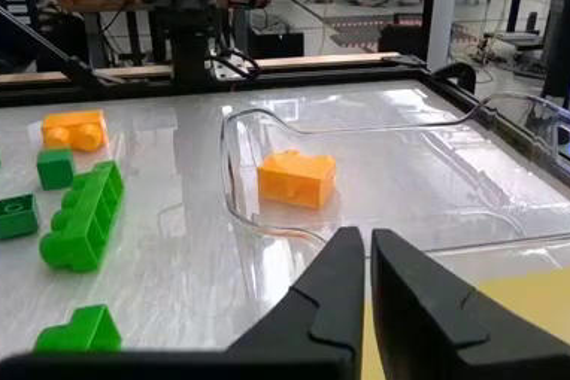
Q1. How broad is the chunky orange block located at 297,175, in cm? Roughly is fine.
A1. 5 cm

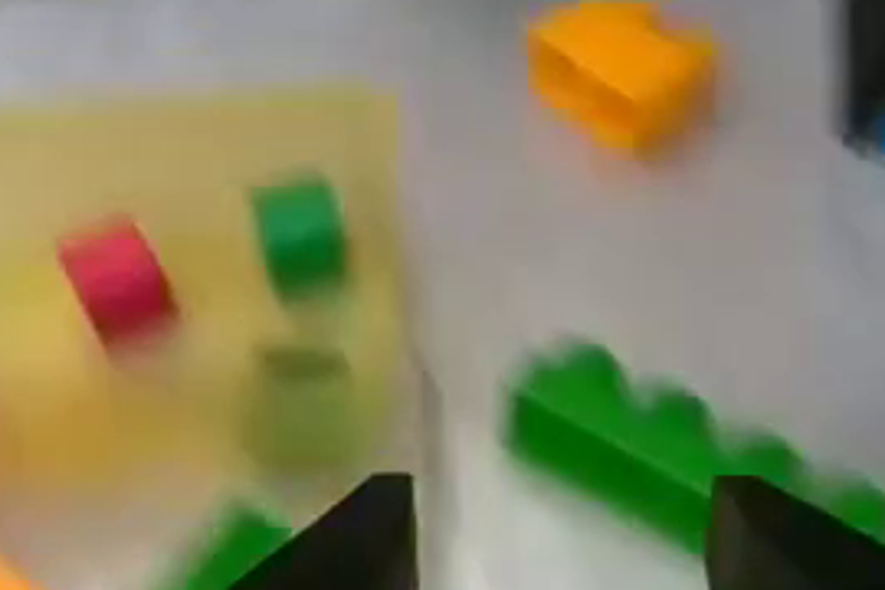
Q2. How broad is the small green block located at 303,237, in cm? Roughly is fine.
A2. 3 cm

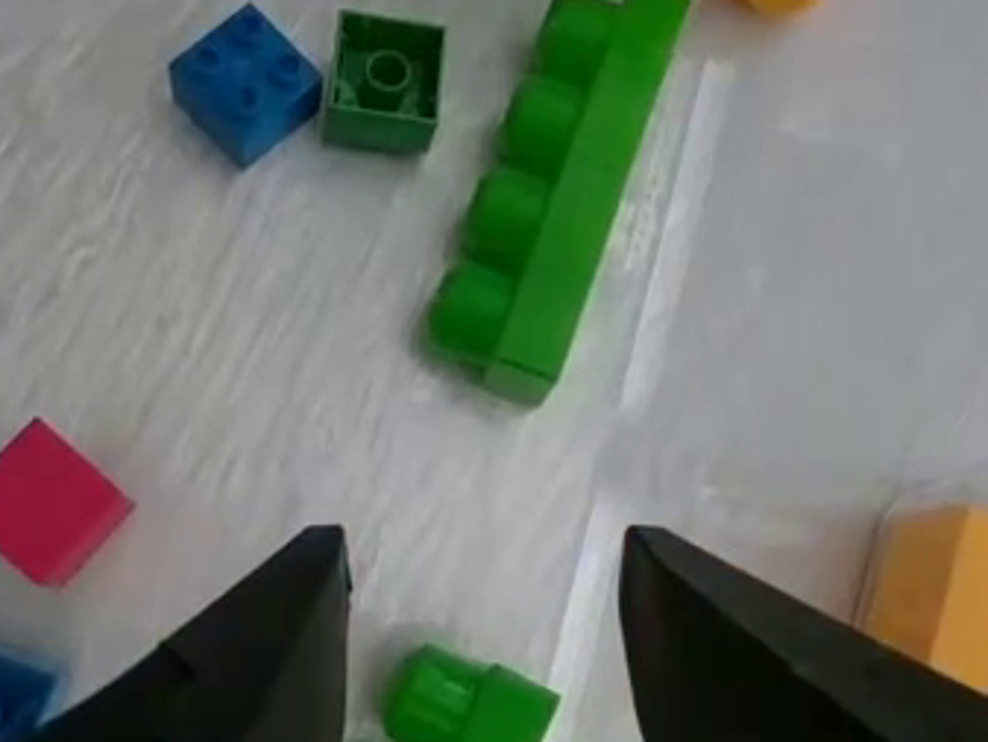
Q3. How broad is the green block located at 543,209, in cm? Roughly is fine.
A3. 4 cm

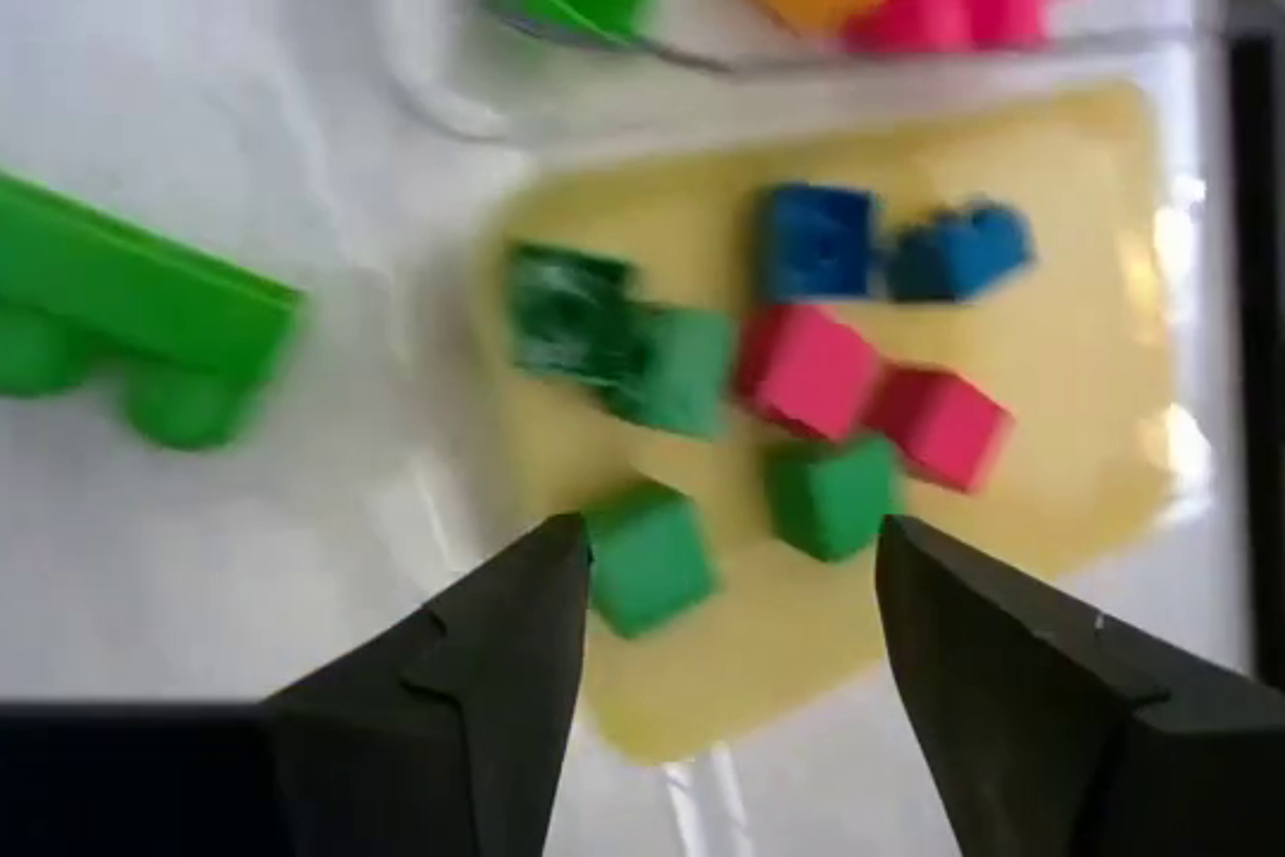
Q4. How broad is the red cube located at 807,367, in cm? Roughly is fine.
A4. 4 cm

